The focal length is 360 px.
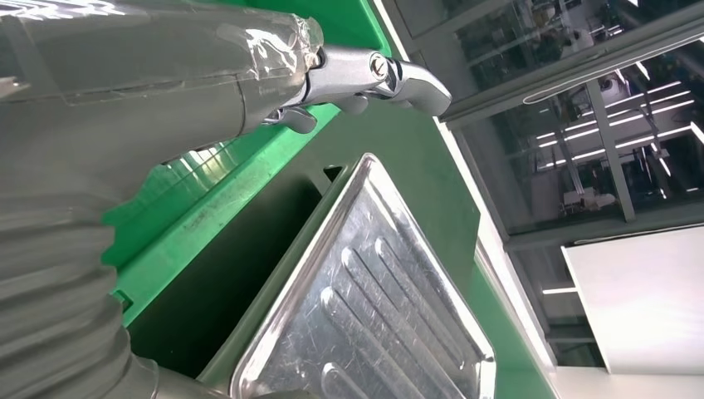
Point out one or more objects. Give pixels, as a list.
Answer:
- tray (374, 300)

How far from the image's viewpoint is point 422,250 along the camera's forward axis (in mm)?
377
